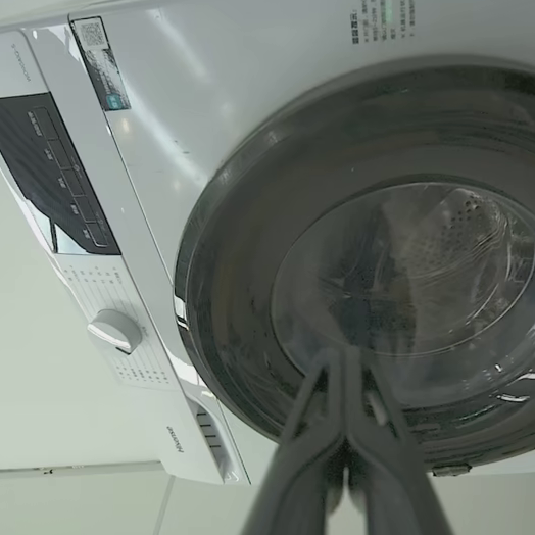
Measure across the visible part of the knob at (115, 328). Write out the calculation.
True span ≈ 5.4 cm
Opposite edges: (95, 316), (140, 343)
Span in the image = √((140 - 95)² + (343 - 316)²) = 52 px
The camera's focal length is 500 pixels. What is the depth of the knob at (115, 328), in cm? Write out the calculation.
Depth = focal length × true span / span in the image = 500 × 5.4 / 52 = 51.9 cm
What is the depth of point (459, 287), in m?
0.56
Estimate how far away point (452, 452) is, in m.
0.63
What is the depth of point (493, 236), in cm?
52.0
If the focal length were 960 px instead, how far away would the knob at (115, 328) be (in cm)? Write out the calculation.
Depth = focal length × true span / span in the image = 960 × 5.4 / 52 = 99.7 cm
